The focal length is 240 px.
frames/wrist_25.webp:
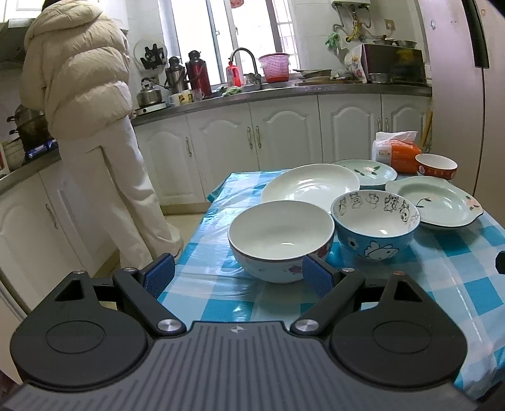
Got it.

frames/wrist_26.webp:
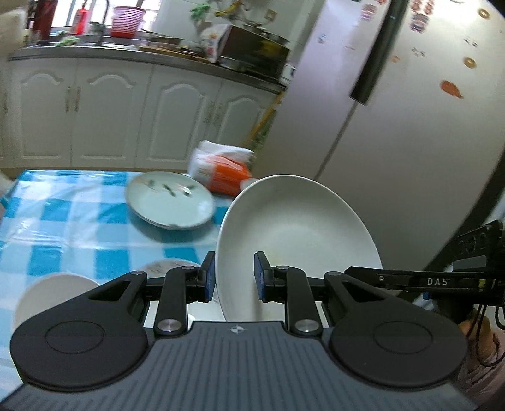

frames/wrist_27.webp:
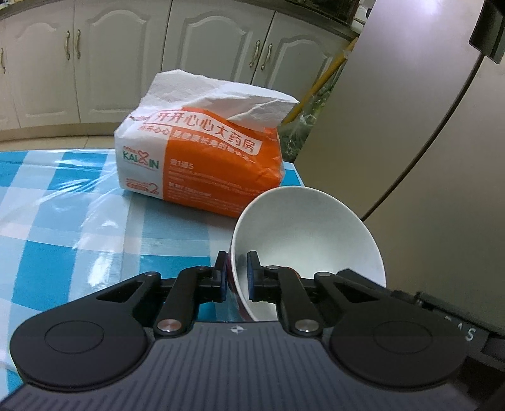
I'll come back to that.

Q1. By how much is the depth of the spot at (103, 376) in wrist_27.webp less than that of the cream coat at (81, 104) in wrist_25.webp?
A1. 565 mm.

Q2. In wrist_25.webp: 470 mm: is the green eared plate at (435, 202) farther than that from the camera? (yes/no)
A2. No.

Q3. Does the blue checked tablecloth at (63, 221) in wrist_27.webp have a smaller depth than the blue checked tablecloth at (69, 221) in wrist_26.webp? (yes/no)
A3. Yes.

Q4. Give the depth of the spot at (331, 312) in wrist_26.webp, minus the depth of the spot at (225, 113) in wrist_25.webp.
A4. -1154 mm.

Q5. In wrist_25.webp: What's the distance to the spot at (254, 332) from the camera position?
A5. Approx. 59 mm.

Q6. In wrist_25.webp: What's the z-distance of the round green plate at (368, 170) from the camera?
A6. Approx. 410 mm.

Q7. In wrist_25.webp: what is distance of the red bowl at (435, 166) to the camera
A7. Approx. 334 mm.

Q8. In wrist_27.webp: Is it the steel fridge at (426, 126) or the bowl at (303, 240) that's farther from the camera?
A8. The steel fridge.

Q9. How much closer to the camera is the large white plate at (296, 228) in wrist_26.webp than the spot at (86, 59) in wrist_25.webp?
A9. 354 mm.

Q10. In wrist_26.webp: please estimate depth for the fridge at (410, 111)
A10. Approx. 495 mm.

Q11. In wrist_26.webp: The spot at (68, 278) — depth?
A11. Approx. 192 mm.

